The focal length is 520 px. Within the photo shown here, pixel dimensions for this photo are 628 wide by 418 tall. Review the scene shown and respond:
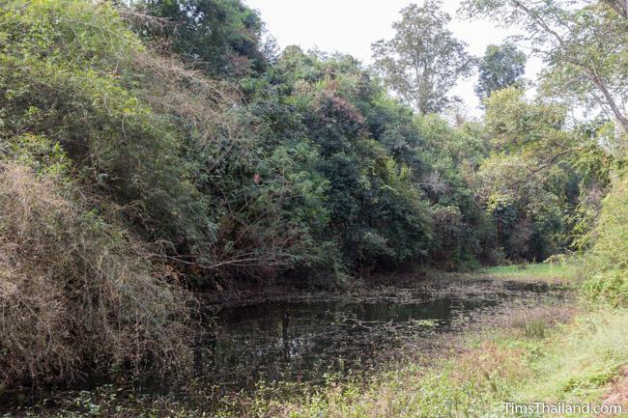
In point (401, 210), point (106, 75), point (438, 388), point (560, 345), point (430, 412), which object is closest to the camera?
point (430, 412)

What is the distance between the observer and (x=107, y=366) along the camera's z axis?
870 cm

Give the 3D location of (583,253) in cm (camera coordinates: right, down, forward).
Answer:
(769, 127, 1488)

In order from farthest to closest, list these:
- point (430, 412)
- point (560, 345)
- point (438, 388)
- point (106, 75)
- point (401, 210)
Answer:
1. point (401, 210)
2. point (106, 75)
3. point (560, 345)
4. point (438, 388)
5. point (430, 412)

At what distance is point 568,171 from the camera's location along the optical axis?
25281 millimetres

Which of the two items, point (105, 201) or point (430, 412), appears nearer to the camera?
point (430, 412)

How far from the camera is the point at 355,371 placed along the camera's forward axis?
28.5 ft

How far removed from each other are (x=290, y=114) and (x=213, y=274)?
705 cm

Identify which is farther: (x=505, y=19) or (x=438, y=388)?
(x=505, y=19)

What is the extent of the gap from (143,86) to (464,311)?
1067 cm

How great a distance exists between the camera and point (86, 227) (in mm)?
7465

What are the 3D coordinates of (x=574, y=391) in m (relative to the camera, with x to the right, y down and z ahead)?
(2.47, 1.73, 4.93)

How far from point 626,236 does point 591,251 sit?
259 centimetres

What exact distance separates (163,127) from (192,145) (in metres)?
3.30

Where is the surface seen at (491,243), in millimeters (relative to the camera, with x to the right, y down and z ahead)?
(12093, 2373, 35500)

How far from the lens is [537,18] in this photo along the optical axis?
14.4m

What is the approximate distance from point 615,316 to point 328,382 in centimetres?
456

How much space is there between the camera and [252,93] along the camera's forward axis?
19094 mm

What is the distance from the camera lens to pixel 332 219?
75.3 ft

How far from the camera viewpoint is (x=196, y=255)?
13.3m

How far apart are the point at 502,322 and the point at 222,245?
8.78 metres

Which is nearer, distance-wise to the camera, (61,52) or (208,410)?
(208,410)

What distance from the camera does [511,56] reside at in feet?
151
